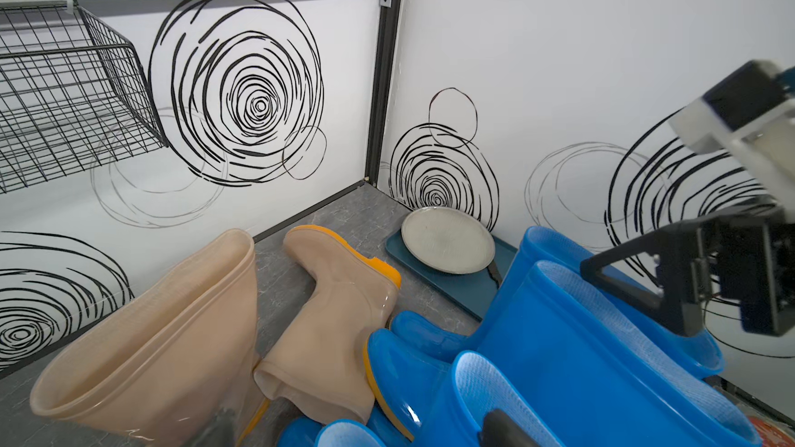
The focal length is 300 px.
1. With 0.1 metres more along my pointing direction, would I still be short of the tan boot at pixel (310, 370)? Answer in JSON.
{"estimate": true}
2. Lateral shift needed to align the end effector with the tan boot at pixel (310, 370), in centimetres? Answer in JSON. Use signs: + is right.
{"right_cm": -6}
